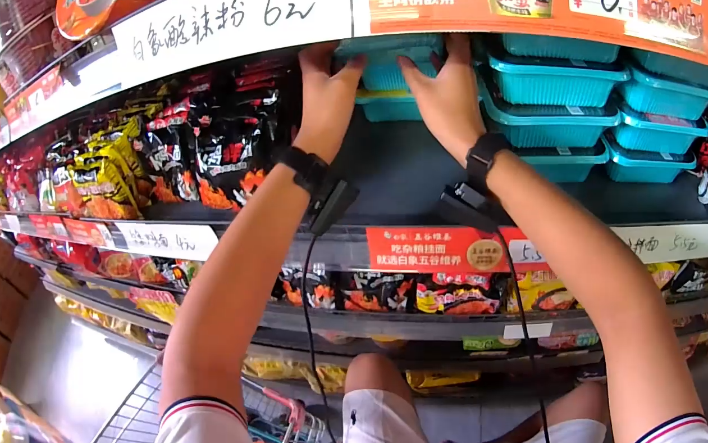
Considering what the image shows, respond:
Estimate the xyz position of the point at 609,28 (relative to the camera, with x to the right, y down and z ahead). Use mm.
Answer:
(184, -141, 171)

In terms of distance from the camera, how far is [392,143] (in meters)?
0.569

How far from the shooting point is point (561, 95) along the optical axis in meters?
0.332

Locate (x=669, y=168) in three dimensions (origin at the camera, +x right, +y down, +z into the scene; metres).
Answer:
(0.474, -0.074, 0.354)

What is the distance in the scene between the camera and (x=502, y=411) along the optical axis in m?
1.009

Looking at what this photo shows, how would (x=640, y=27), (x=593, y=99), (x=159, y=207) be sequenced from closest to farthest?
(x=640, y=27)
(x=593, y=99)
(x=159, y=207)

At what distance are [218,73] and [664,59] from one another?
723mm

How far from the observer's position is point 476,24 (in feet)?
0.644

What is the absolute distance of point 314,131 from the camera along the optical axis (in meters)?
0.341

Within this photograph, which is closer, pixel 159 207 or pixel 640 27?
pixel 640 27

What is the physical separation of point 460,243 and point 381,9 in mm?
285

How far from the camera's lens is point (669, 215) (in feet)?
1.175

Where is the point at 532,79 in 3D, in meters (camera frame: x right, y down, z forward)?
(0.196, -0.158, 0.323)

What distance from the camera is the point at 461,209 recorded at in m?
0.346

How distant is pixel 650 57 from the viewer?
10.33 inches

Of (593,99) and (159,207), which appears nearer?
(593,99)

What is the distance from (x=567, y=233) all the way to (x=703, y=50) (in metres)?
0.228

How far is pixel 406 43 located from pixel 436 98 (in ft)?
0.336

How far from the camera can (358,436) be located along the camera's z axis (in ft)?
1.926

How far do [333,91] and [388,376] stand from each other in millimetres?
591

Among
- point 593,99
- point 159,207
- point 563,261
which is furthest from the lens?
point 159,207

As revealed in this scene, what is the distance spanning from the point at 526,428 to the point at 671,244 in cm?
58.1
